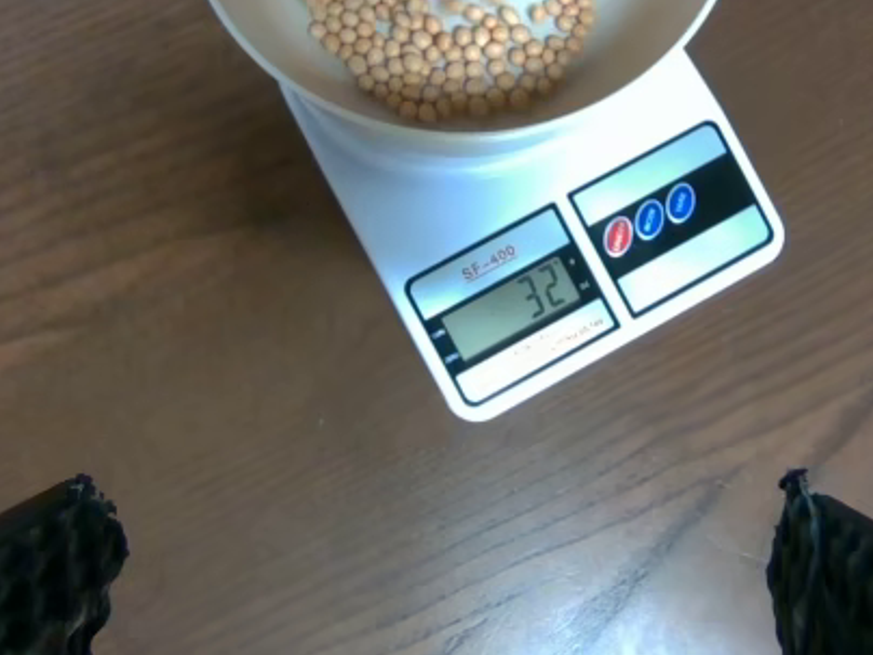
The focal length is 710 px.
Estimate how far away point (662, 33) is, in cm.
21.5
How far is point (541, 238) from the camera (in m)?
0.27
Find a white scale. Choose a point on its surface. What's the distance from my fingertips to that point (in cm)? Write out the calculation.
Where the fingertips would meet: at (444, 532), depth ≈ 9.5 cm
White scale: at (547, 249), depth ≈ 27.4 cm
Forward = object depth − fingertip depth = 27.4 − 9.5 = 17.9 cm
Right of the fingertips ≈ 3.8 cm
Down from the fingertips ≈ -4.7 cm
Total distance = √(forward² + right² + down²) = √(17.9² + 3.8² + (-4.7)²) = 18.9 cm
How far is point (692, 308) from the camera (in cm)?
29.0
